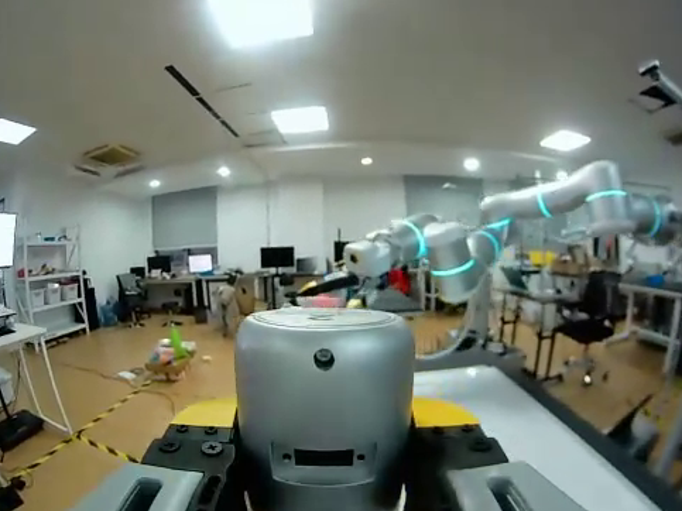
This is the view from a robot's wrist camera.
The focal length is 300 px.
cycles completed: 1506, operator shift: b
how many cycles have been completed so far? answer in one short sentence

1506 cycles have been completed so far.

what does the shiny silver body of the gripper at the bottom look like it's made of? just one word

metal

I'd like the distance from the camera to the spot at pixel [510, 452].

~1.1 feet.

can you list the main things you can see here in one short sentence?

there's a silver gripper, a white robot arm with glowing blue rings, desks with monitors, office chairs, a white shelf and ceiling lights.

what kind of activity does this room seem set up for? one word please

robotics

